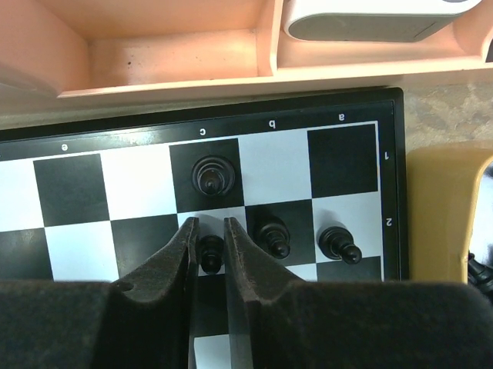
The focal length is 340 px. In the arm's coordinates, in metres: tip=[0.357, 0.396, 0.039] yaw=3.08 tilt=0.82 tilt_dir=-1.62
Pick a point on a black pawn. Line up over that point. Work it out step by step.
Black pawn: pixel (212, 253)
Going straight down, the gripper lands at: (211, 221)
Error right in the picture ≈ 0.000 m
Error up in the picture ≈ -0.013 m
Picture right, in the arm's axes = (cos(yaw), sin(yaw)) = (cos(3.08), sin(3.08)) = (-0.998, 0.062)
Picture up, in the arm's axes = (-sin(yaw), cos(yaw)) = (-0.062, -0.998)
Move = error right × picture right + error up × picture up = 0.000 × (-0.998, 0.062) + (-0.013) × (-0.062, -0.998) = (0.001, 0.013) m
Target = tip + move = (0.357, 0.396) + (0.001, 0.013) = (0.358, 0.409) m
Length of the move = √(0.001² + 0.013²) = 0.013 m
Lined up before the move (within 0.02 m)? 0.013 < 0.02, so yes
